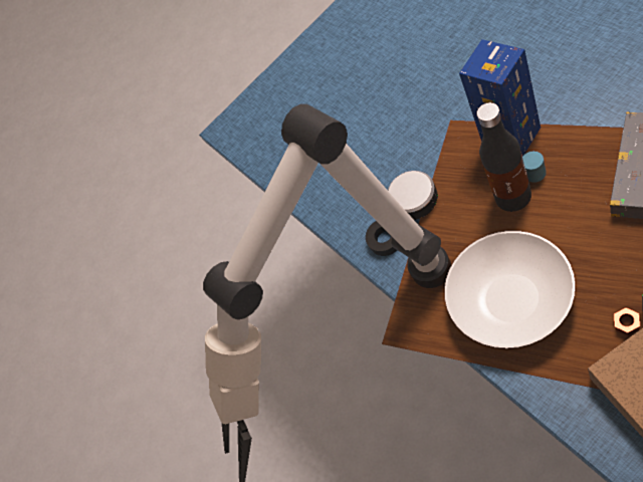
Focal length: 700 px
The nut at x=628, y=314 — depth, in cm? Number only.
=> 99.9
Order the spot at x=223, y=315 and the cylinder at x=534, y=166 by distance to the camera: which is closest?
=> spot at x=223, y=315
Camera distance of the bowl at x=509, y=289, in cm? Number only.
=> 109.3
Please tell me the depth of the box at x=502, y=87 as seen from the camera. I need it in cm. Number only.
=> 104.6
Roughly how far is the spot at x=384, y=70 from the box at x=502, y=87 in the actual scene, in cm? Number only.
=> 41.6
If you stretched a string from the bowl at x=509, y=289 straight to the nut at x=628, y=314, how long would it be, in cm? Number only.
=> 17.5
